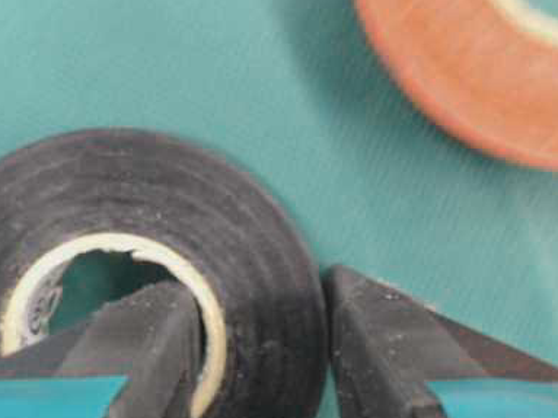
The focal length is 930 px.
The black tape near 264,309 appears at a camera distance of 14.4 cm.
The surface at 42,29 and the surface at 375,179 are 6.5 cm apart.
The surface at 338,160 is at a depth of 16.5 cm.
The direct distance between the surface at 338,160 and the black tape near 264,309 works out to 3.4 cm.
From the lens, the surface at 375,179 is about 16.5 cm away.
